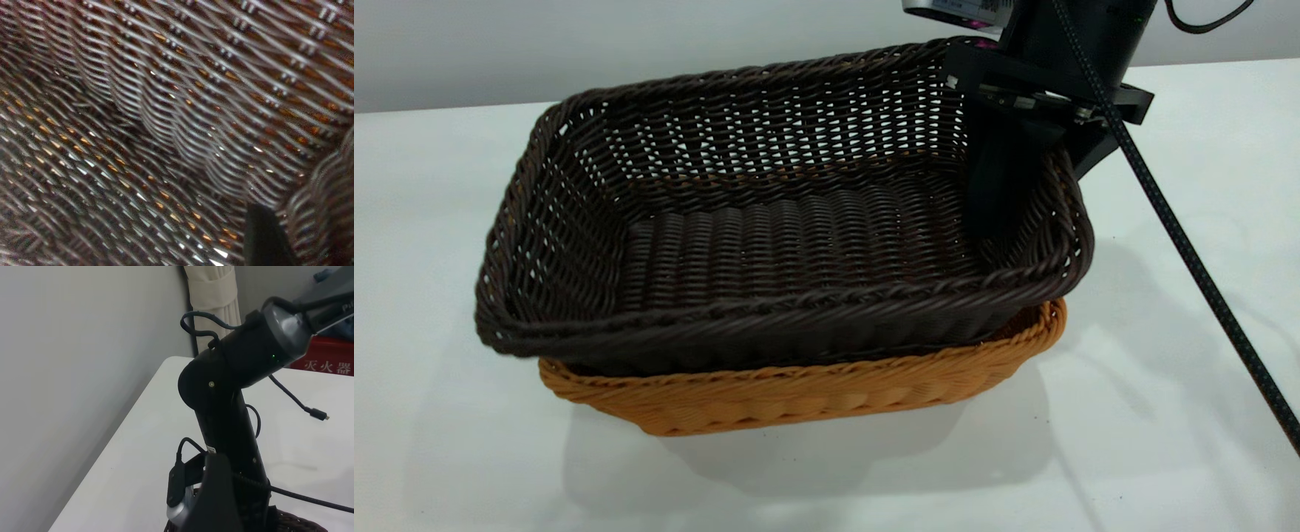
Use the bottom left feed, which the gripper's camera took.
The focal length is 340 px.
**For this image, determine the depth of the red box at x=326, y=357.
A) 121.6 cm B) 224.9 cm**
A

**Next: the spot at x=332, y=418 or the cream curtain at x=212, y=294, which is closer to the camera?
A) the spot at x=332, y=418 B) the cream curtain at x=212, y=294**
A

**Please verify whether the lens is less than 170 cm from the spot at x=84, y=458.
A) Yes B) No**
A

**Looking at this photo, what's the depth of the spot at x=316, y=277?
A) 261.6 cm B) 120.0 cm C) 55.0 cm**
B

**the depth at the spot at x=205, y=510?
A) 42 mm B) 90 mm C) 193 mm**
B

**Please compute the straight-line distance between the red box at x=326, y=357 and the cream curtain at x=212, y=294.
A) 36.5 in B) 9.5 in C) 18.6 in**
C

